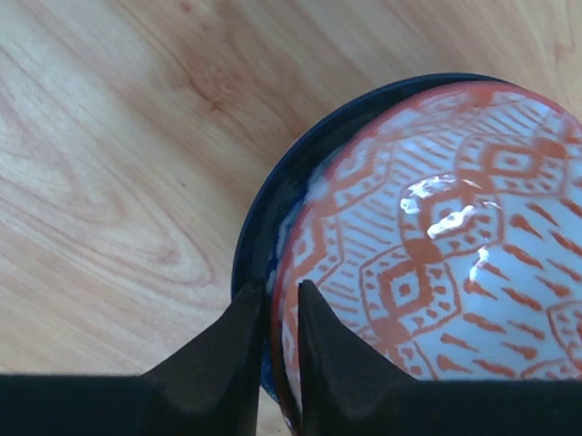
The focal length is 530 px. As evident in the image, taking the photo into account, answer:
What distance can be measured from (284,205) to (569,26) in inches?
6.16

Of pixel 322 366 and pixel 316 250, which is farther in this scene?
pixel 316 250

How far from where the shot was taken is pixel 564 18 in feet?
0.688

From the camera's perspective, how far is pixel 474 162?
0.470 ft

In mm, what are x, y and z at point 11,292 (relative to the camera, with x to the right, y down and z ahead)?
(-98, 26, 182)

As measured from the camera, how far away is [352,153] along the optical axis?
0.131 metres

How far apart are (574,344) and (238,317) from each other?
107 millimetres

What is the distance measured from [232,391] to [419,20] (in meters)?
0.164

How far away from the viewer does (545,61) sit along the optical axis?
213 millimetres

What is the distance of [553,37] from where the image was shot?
0.692 ft

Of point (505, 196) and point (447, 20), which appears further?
point (447, 20)

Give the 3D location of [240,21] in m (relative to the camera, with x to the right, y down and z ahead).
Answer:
(-0.017, -0.066, 0.176)

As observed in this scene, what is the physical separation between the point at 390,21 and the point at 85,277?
0.469ft

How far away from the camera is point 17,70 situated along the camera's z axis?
16.2 cm

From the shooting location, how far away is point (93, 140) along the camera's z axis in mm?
175

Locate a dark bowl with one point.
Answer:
[266,217]

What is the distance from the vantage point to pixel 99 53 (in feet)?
0.550

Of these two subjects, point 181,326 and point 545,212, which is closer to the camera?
point 545,212

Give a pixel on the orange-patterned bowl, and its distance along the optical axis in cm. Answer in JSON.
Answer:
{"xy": [476, 243], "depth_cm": 14.9}
